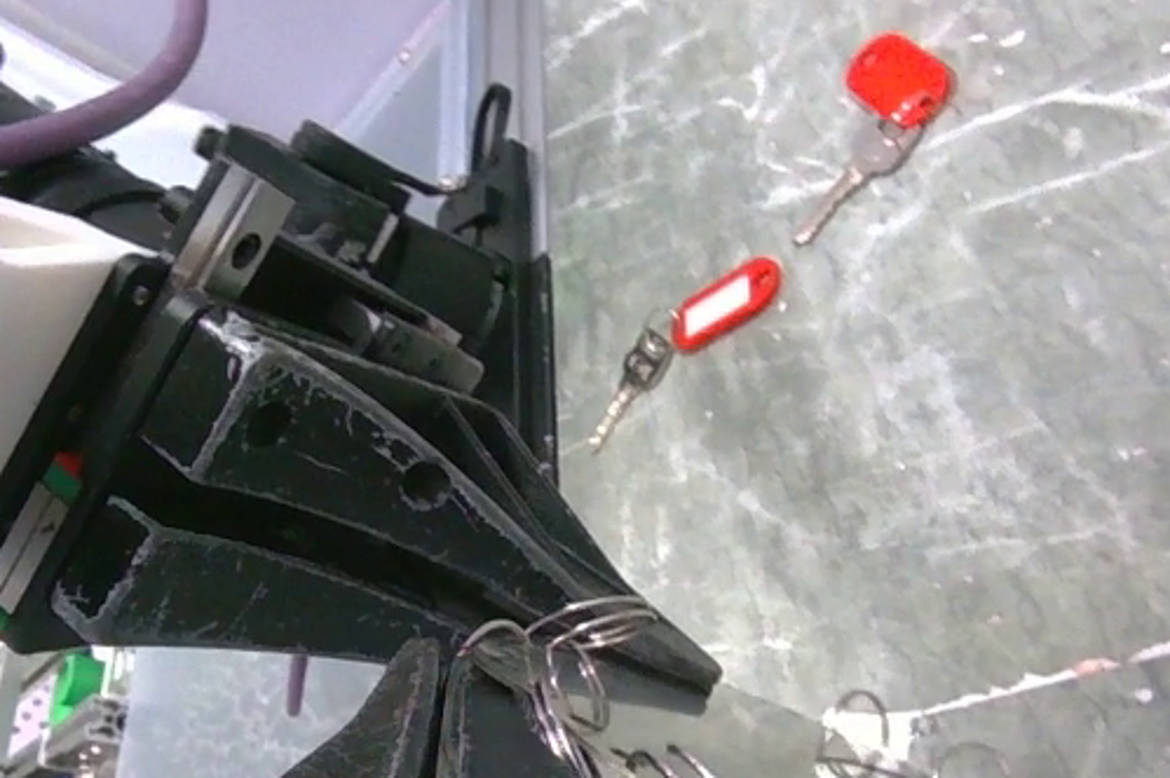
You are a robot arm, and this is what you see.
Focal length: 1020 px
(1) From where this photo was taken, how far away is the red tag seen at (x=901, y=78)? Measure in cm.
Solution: about 33.0 centimeters
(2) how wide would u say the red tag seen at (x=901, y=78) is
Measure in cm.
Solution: about 2.3 centimeters
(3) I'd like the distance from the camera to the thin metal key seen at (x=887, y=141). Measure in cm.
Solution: about 33.1 centimeters
